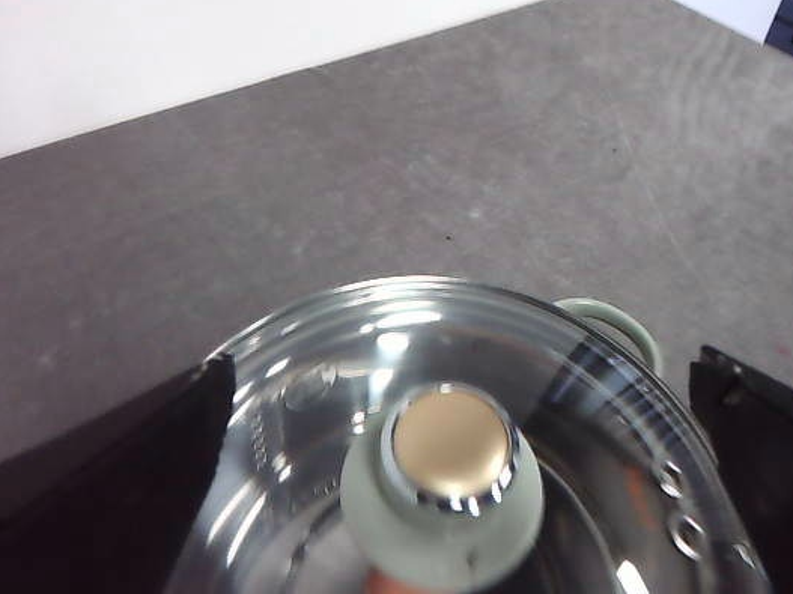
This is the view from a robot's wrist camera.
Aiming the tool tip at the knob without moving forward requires 6mm left and 79mm down.
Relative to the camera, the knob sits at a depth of 217mm.
